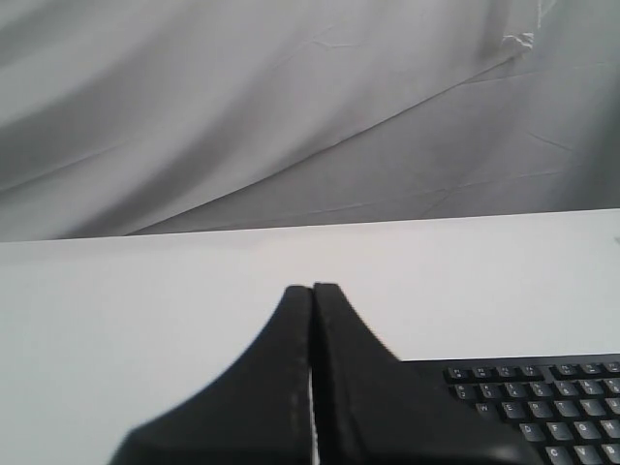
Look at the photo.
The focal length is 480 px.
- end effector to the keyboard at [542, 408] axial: 3.4 inches
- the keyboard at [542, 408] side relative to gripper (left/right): Right
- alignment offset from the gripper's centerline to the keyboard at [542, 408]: Right: 4.5 inches, then down: 4.0 inches
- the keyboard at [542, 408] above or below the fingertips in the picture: Below
